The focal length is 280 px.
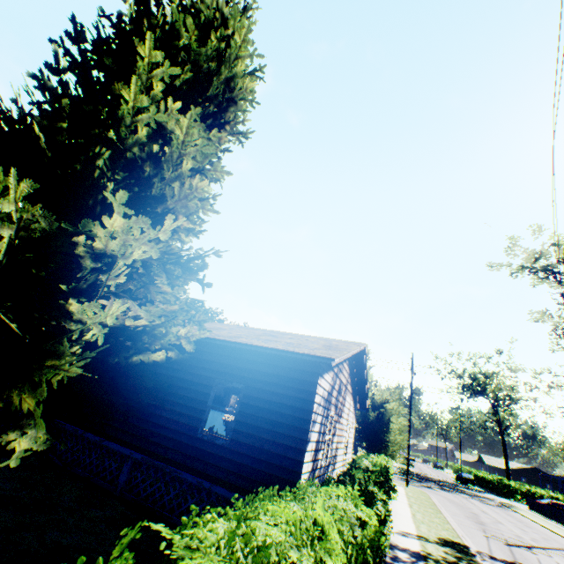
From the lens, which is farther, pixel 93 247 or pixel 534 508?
pixel 534 508

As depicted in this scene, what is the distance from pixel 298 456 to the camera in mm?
6918

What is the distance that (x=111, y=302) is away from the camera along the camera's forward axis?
7.20m

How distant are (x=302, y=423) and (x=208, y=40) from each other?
14020 millimetres

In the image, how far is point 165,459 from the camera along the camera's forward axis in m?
7.93

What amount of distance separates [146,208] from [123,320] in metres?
4.16

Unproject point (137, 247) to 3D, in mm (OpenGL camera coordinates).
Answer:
(-3345, 803, -6508)

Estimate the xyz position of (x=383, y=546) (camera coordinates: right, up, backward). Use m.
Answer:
(2.54, -6.60, -7.02)

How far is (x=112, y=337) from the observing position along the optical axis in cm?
655

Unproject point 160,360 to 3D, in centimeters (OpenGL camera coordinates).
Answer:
(-302, -197, -704)

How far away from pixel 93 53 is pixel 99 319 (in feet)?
28.5

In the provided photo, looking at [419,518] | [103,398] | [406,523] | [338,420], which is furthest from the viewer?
[419,518]

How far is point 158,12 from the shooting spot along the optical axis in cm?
1007

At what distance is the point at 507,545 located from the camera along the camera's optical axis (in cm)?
1391

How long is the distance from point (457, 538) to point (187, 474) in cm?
1292

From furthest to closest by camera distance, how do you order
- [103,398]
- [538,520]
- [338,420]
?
[538,520], [338,420], [103,398]

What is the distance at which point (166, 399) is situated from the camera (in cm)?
880

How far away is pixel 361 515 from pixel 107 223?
302 inches

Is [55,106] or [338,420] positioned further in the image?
[338,420]

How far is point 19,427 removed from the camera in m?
5.33

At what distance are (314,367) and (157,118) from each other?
787 centimetres

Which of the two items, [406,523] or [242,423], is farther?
[406,523]

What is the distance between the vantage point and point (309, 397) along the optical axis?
7484mm
